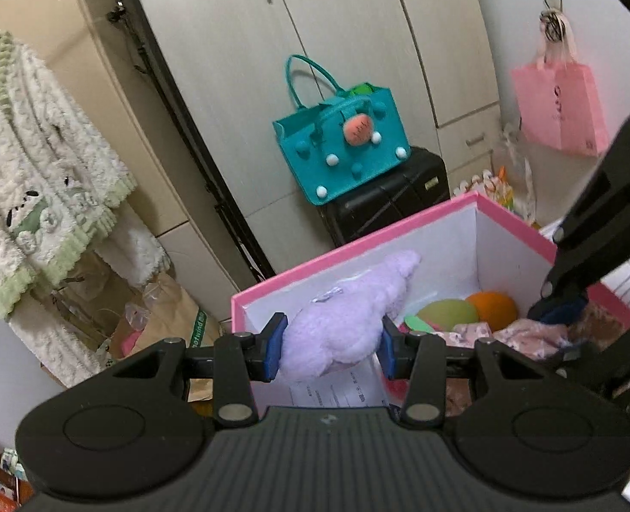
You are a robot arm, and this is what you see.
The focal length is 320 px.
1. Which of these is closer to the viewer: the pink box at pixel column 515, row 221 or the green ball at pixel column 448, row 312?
pink box
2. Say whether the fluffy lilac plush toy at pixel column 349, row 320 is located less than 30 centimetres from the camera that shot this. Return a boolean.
true
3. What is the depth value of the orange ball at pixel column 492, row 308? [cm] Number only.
22.3
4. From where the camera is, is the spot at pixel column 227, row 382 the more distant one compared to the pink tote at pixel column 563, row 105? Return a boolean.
false
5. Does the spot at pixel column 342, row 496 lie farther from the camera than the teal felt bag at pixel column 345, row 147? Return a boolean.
false
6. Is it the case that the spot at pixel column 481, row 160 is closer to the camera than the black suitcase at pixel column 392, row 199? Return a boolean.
false
